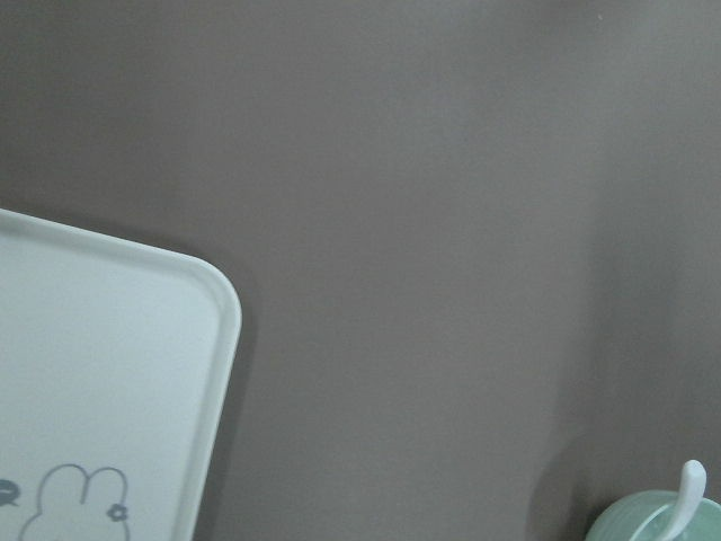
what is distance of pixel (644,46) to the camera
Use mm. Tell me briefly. 411 millimeters or so.
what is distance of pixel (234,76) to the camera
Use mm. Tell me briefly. 302 millimeters or so.
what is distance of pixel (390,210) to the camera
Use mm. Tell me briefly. 338 millimeters or so.
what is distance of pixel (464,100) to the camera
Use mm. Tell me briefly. 356 millimeters or so.
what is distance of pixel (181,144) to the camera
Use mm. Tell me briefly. 293 millimeters or so.
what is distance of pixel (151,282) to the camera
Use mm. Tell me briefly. 288 millimeters or so.
